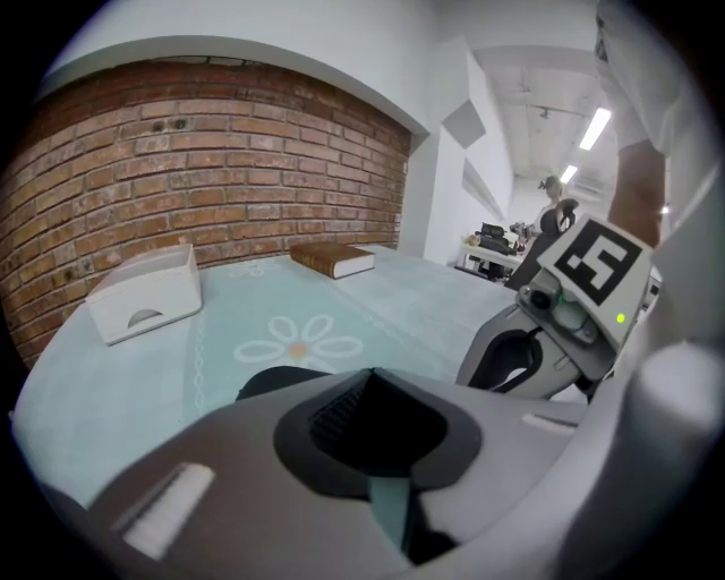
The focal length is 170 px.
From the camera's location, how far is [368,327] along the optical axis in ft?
0.830

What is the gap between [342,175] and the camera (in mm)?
643

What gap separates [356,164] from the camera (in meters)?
0.662

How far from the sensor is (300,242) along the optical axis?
2.105 ft

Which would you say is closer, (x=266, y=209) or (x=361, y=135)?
(x=266, y=209)

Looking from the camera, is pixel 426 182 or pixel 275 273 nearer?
pixel 275 273

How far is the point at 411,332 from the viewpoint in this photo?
0.827 feet

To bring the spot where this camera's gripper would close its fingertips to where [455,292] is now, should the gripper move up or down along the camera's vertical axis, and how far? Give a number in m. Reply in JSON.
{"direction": "up", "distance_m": 0.042}

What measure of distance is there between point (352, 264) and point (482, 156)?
5.876 feet

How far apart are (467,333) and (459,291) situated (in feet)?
0.604

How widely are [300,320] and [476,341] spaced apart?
23.4cm

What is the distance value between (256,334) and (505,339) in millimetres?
290

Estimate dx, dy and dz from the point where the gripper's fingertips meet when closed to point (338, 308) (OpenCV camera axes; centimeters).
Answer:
(-5.3, -1.8, 18.3)

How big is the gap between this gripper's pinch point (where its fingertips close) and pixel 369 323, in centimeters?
15.4

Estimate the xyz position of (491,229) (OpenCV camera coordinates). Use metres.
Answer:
(1.470, -0.687, 1.659)

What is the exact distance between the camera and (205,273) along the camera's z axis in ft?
1.207

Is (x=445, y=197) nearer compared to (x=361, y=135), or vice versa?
(x=361, y=135)

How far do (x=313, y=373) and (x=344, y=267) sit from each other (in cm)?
31.4

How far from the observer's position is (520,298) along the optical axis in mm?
124

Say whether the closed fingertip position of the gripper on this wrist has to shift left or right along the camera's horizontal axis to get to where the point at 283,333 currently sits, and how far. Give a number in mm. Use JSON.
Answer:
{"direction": "left", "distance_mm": 120}

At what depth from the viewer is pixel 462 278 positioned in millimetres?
512

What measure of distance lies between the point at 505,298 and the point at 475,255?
42.55 inches

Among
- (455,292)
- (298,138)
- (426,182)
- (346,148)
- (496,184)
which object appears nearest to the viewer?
(455,292)

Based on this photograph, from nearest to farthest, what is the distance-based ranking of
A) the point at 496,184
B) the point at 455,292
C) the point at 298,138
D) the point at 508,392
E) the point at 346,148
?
the point at 508,392 < the point at 455,292 < the point at 298,138 < the point at 346,148 < the point at 496,184

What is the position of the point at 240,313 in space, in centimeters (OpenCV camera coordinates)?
(-20.4, 4.1, 24.6)

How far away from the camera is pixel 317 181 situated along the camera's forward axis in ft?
1.929

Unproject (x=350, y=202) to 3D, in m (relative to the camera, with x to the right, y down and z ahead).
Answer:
(-0.062, -0.390, 0.722)
